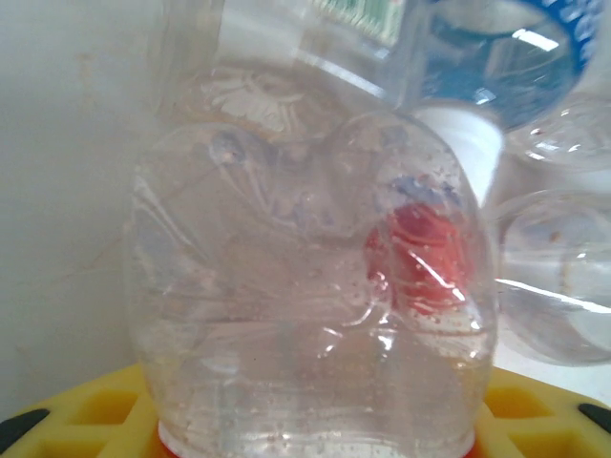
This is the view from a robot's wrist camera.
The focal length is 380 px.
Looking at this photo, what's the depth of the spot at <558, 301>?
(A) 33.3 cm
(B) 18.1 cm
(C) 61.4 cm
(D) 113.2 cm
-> B
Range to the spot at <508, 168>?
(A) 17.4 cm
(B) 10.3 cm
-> A
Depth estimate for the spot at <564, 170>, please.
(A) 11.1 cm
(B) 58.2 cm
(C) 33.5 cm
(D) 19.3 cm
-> D
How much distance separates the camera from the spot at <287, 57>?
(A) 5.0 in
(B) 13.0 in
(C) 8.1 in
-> A
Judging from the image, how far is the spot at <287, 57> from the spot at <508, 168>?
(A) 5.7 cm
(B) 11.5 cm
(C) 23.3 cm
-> B
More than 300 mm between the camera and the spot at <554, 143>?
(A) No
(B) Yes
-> A
